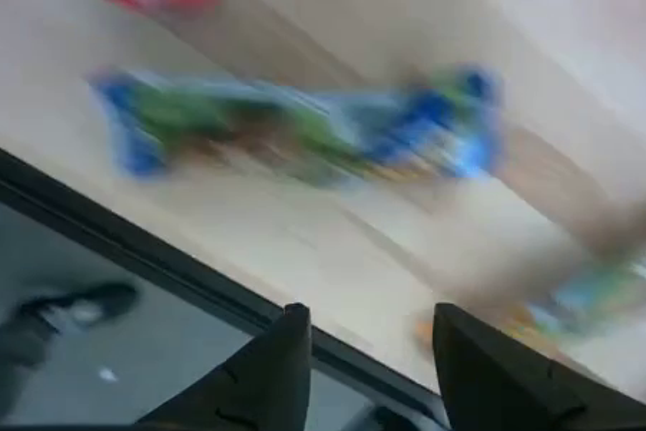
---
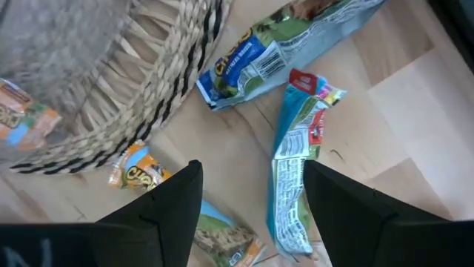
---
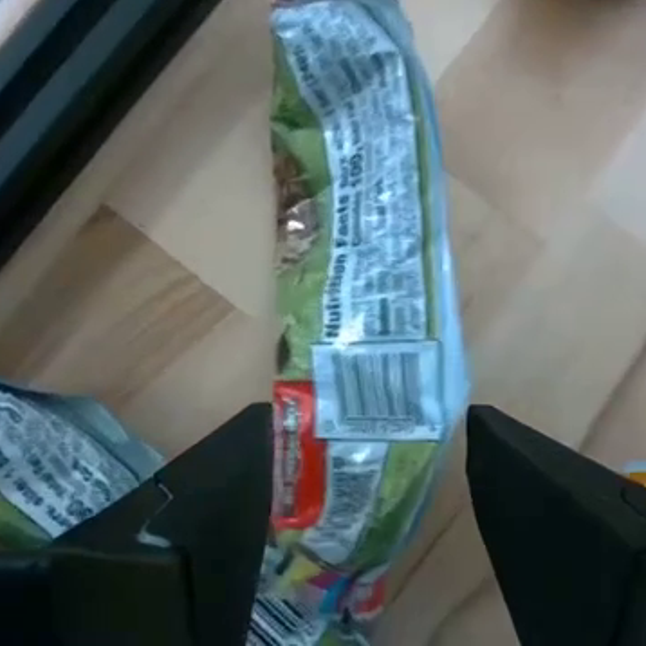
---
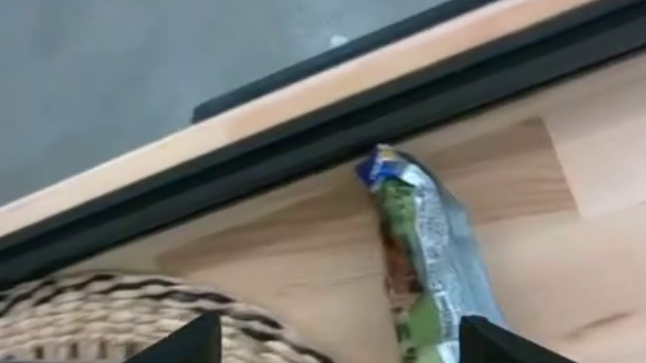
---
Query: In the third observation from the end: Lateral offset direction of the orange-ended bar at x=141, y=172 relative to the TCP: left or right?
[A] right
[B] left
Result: B
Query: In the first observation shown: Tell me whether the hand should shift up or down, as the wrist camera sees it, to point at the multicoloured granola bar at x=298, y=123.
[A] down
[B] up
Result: B
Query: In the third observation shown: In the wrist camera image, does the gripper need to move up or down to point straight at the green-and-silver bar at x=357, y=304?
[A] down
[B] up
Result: B
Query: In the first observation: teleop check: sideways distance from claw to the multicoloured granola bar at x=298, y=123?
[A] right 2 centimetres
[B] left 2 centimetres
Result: B
